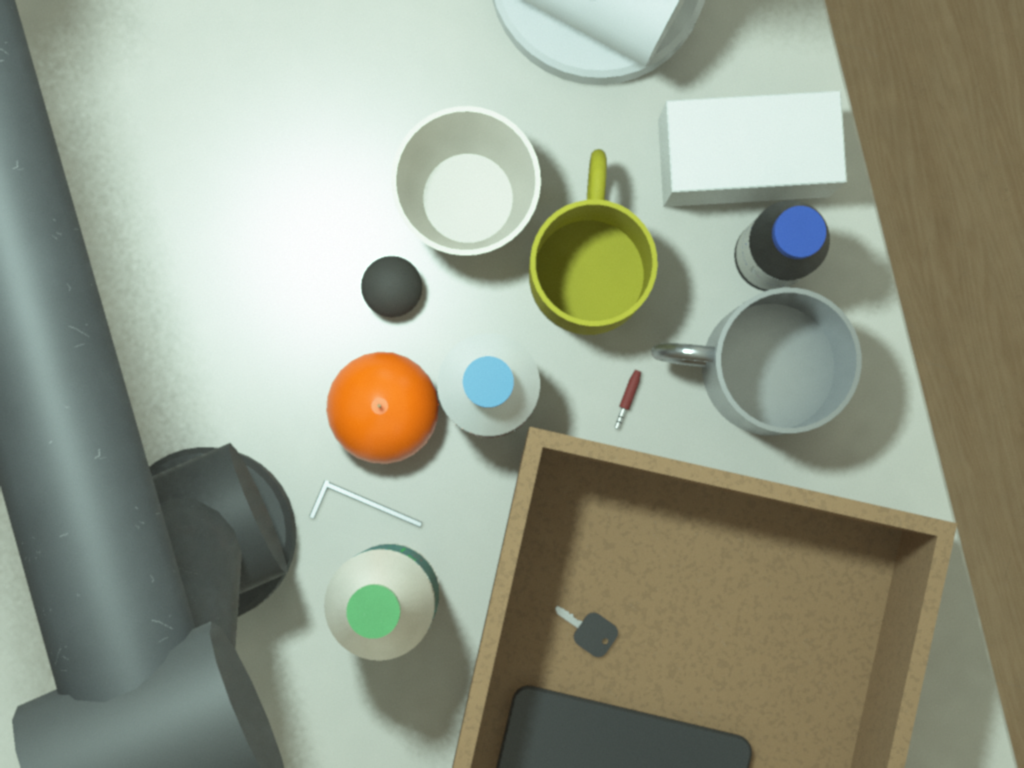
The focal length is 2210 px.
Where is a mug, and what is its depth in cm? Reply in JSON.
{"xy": [776, 362], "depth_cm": 142.8}
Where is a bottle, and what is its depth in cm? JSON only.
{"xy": [782, 245], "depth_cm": 129.0}
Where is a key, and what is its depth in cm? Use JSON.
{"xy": [591, 632], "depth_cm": 141.8}
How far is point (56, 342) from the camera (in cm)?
95.7
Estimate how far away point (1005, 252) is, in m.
2.306
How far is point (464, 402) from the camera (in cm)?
131.5
